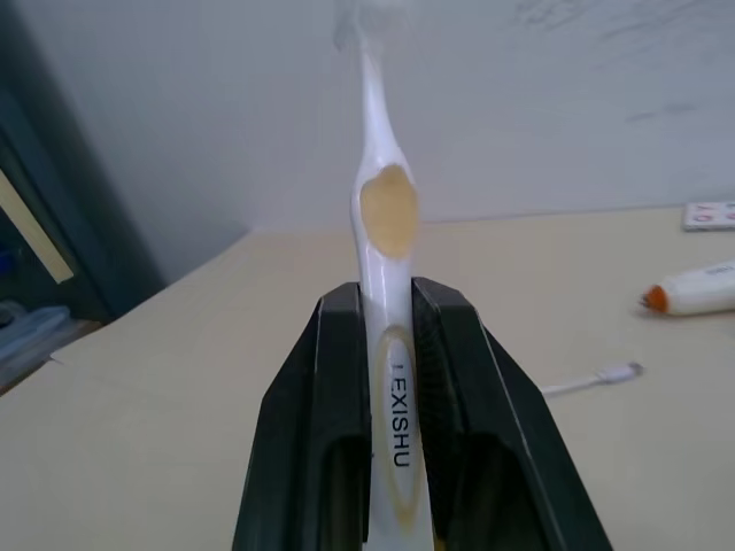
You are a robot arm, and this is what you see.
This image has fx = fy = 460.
What is the depth value of the toothbrush at [386, 218]? Reply in plain English.
Answer:
From where the picture was taken, the toothbrush at [386, 218] is about 95 mm away.
distance camera the surface at [369, 482]
Reply in plain English.
Answer:
Along the camera's viewing axis, the surface at [369, 482] is 61 mm out.
i need the depth for the surface at [227, 179]
Reply in plain English.
Answer:
Relative to the camera, the surface at [227, 179] sits at a depth of 818 mm.
